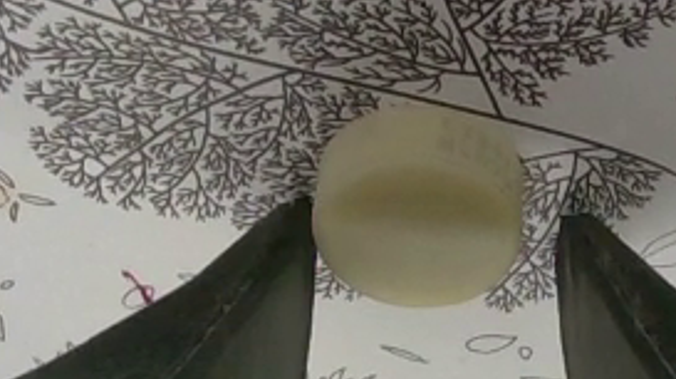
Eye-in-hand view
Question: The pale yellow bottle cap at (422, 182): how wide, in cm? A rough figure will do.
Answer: The breadth of the pale yellow bottle cap at (422, 182) is about 3 centimetres.

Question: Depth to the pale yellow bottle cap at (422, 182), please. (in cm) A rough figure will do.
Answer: The estimated depth of the pale yellow bottle cap at (422, 182) from the camera is 13 centimetres.

